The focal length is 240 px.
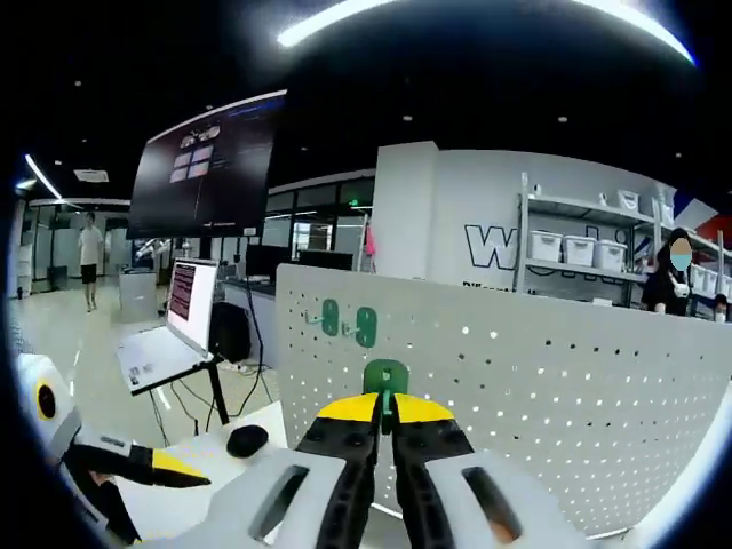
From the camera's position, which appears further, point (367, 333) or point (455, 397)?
point (367, 333)

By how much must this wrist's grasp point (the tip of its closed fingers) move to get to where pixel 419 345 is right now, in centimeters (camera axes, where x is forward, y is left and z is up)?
(9.8, -2.6, -0.8)

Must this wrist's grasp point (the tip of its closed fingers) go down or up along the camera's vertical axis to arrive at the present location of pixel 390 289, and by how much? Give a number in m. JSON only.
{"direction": "up", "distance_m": 0.046}

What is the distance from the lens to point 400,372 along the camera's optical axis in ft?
0.412

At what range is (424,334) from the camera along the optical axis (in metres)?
0.223

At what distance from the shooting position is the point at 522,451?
0.169 m

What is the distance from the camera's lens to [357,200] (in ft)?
12.098

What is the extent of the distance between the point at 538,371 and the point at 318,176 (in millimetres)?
4434

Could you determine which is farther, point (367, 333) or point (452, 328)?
point (367, 333)

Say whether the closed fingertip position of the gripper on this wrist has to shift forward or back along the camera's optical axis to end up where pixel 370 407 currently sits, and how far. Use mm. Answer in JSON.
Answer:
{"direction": "back", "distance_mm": 38}

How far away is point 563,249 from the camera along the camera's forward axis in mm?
1684

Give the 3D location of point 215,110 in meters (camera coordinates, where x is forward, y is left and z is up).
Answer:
(0.403, 0.433, 0.447)

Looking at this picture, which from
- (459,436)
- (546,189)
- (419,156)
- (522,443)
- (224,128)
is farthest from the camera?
(419,156)

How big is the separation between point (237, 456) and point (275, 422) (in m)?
0.145

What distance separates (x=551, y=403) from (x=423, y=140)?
10.065 ft

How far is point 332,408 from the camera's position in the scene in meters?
0.086

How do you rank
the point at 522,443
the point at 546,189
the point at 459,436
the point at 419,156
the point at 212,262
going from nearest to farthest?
1. the point at 459,436
2. the point at 522,443
3. the point at 212,262
4. the point at 546,189
5. the point at 419,156

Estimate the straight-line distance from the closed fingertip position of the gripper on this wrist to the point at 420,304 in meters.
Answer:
0.106

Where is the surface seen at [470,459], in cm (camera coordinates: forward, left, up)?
(5.1, -2.5, -5.0)

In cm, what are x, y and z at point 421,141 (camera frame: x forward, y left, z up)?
(261.7, -51.1, 172.6)

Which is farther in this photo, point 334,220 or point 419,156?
point 334,220

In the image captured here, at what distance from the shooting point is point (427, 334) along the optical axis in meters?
0.222

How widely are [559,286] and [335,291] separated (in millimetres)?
2679

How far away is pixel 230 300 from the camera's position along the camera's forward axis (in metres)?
2.358

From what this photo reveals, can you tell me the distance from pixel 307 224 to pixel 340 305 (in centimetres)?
420.5

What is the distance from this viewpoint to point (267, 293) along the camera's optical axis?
2.100 meters

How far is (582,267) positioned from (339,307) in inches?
85.70
